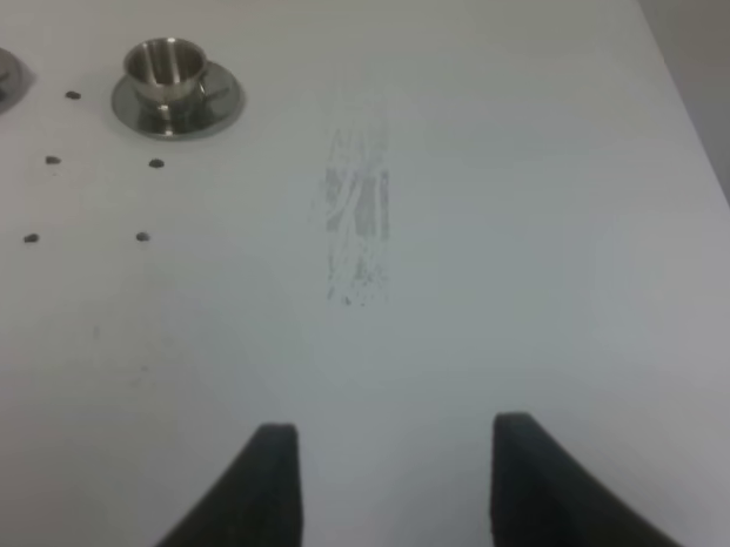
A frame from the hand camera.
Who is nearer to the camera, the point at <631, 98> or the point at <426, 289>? the point at <426, 289>
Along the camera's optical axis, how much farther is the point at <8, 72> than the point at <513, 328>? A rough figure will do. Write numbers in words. twelve centimetres
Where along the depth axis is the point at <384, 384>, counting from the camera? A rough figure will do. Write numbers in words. forty centimetres
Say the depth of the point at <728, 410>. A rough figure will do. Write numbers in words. forty centimetres
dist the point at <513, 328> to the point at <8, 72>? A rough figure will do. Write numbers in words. forty-two centimetres
